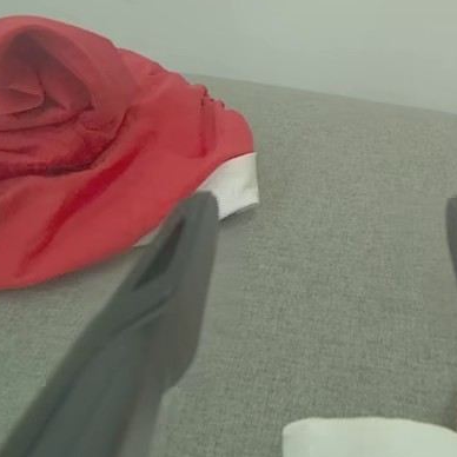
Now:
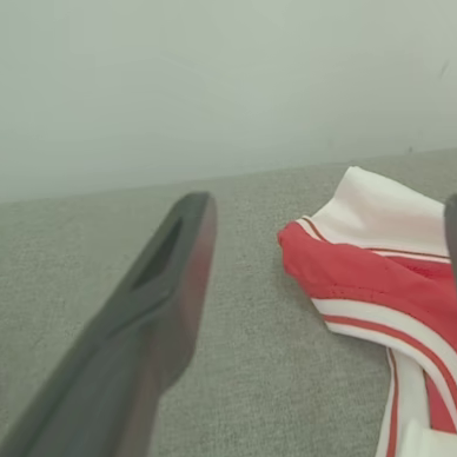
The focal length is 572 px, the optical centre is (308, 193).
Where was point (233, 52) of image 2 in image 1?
[456, 13]
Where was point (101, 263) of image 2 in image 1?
[333, 126]
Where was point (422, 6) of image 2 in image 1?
out of view
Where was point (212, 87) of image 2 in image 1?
[428, 39]
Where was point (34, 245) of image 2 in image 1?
[283, 104]
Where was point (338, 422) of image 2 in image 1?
out of view
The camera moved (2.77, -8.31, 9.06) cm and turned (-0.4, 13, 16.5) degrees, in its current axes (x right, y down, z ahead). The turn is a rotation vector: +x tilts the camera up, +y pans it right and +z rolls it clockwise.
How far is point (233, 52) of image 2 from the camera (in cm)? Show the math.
Match in image 1: (456, 13)
Lens distortion: small
Corrected for the turn = (456, 13) rotated by (0.4, -13, -16.5) degrees = (269, -3)
Parallax in y = -3 - 52 = -55 px
Pixels from centre = -3 - 193 = -196 px
Depth = (focal length × move down - pixels from centre × move ahead) / parallax = (572 × (-8.31) - (-196) × 9.06) / (-55) = (-4753.32 - (-1775.76)) / (-55) = -2977.56 / (-55) = 54.1 cm
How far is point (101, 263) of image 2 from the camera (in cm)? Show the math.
Match in image 1: (333, 126)
Lens distortion: small
Corrected for the turn = (333, 126) rotated by (0.4, -13, -16.5) degrees = (183, 135)
Parallax in y = 135 - 263 = -128 px
Pixels from centre = 135 - 193 = -58 px
Depth = (focal length × move down - pixels from centre × move ahead) / parallax = (572 × (-8.31) - (-58) × 9.06) / (-128) = (-4753.32 - (-525.48)) / (-128) = -4227.84 / (-128) = 33.0 cm
